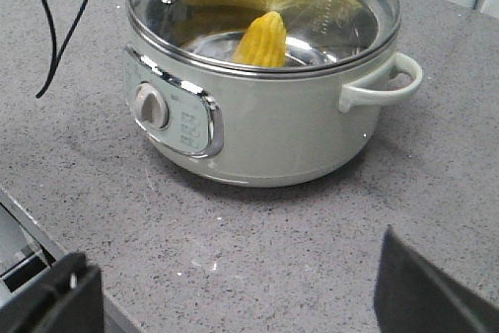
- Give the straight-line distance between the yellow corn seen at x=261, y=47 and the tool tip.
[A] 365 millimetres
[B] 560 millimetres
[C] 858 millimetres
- A
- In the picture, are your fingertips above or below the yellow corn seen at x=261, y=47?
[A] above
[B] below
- B
